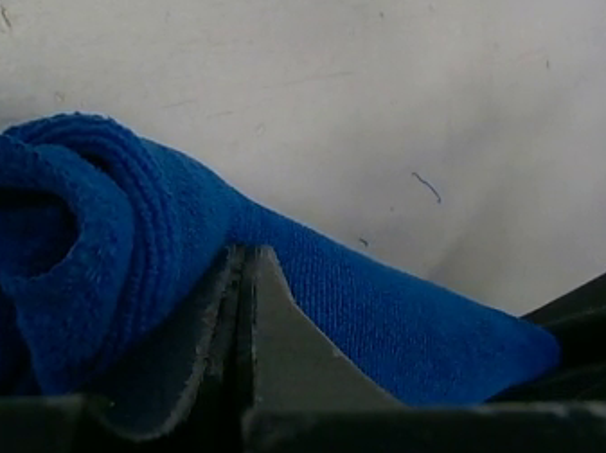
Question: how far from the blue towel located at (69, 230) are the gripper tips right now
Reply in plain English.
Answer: Straight-line range from the fingertips to the blue towel located at (69, 230): 4.5 cm.

